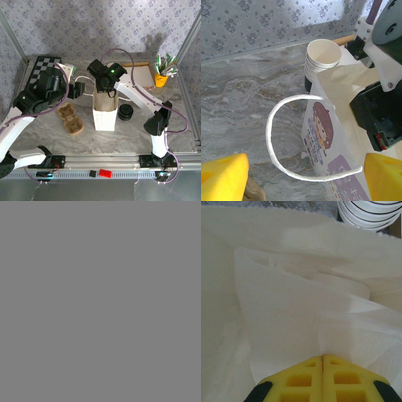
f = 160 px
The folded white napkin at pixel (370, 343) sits nine centimetres from the camera.
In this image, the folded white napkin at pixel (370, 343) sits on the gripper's right.
